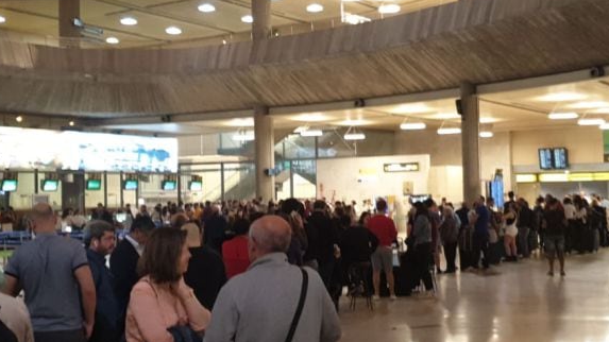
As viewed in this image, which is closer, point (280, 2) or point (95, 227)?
point (95, 227)

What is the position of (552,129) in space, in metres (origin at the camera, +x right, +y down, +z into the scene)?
(9.89, -1.68, 31.07)

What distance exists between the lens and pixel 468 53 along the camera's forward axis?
18.4m

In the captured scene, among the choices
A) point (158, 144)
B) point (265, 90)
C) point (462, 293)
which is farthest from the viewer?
point (158, 144)

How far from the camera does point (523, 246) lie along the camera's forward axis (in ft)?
65.6

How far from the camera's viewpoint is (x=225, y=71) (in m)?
22.4

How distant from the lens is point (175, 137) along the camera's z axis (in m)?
28.3

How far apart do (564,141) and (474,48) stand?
1453cm

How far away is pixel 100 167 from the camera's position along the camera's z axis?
994 inches

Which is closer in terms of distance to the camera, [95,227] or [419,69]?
[95,227]

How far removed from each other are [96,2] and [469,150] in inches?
548

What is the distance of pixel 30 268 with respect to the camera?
189 inches

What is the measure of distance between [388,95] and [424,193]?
4986 mm

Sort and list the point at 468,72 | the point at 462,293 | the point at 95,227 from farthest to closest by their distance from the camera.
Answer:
the point at 468,72, the point at 462,293, the point at 95,227

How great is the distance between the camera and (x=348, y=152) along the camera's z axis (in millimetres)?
30947

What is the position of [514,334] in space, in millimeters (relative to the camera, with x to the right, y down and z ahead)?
(2556, 1978, 9493)

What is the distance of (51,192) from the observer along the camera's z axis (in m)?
24.0

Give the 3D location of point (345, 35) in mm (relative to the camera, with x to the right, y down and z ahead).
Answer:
(1074, -3492, 20137)

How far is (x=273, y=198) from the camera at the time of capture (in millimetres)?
24619

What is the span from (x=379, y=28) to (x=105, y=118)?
1098 cm

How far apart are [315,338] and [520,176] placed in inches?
1203

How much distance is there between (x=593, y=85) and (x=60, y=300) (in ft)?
53.6

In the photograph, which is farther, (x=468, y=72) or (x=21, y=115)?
(x=21, y=115)
